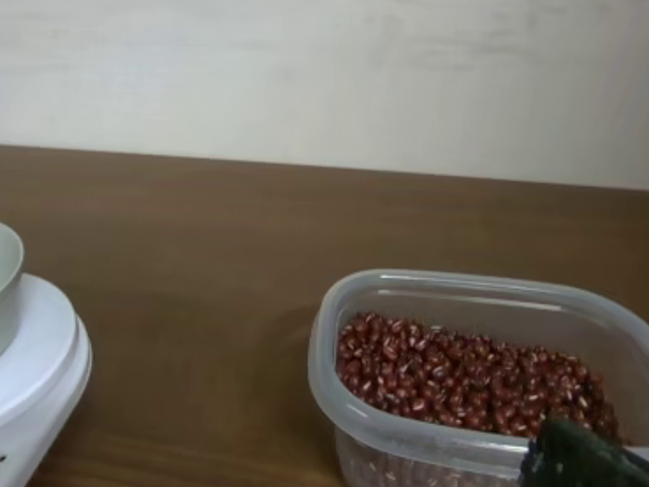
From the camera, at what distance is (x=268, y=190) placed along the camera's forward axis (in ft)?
1.860

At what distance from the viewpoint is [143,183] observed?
0.565m

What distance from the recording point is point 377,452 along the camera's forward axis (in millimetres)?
244

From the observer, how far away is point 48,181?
556 mm

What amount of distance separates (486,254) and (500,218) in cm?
7.0

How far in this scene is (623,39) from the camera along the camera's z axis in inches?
21.72

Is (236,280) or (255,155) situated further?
(255,155)

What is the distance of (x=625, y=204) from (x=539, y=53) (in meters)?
0.170

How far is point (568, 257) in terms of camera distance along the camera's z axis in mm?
493

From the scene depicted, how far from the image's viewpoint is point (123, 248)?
0.458 m

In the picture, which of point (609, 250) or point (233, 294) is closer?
point (233, 294)

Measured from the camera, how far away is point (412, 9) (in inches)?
21.47

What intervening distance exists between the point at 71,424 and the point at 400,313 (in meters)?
0.189

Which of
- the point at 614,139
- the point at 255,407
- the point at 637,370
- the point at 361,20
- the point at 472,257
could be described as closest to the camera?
the point at 637,370

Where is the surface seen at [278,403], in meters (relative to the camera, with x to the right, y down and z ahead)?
(-0.027, 0.092, 0.328)

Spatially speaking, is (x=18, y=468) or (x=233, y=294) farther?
(x=233, y=294)

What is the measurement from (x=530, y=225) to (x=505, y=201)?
0.161 ft

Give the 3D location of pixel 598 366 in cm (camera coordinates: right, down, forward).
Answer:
(13.8, 6.2, 30.7)

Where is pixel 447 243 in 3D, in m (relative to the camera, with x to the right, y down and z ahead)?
(0.103, 0.000, 0.500)

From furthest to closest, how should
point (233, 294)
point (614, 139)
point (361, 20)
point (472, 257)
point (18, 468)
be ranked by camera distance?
point (614, 139), point (361, 20), point (472, 257), point (233, 294), point (18, 468)

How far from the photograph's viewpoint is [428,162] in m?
0.619

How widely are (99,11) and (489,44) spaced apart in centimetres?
38.8

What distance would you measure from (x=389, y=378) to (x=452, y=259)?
22.5 cm
